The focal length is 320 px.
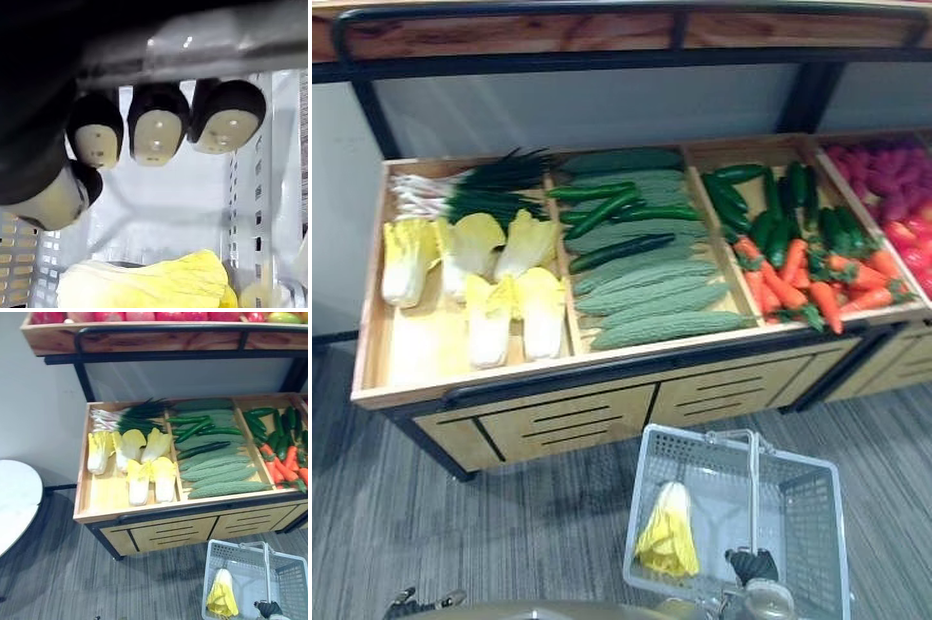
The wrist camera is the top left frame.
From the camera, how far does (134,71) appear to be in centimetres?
6.9

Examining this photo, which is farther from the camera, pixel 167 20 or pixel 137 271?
pixel 137 271

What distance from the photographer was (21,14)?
0.05 m

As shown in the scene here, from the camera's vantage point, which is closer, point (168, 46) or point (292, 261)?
point (168, 46)

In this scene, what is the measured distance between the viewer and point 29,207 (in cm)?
7.9

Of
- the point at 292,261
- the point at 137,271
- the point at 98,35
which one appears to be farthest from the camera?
the point at 137,271

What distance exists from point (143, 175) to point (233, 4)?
11.60 inches

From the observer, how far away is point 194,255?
0.946 ft

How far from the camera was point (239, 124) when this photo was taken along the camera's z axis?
0.10 metres

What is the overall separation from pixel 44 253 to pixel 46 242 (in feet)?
0.04

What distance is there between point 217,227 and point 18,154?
283mm

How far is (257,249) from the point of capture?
197 mm

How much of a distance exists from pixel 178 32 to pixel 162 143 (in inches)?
1.62

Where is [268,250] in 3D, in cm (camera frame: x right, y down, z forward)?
(5.2, 4.5, 15.6)

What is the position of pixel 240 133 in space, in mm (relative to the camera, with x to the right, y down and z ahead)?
(25, -6, 99)

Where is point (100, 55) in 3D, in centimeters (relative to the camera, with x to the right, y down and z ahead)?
(-1.1, -2.0, 6.4)

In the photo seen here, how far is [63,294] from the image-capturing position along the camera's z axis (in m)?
0.28

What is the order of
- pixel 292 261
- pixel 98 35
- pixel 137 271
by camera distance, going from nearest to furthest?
pixel 98 35
pixel 292 261
pixel 137 271

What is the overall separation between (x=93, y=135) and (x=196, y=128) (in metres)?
0.03

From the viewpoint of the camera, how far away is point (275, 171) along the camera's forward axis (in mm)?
169

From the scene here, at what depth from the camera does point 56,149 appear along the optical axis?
2.70 inches

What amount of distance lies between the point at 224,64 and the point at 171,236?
29.1cm
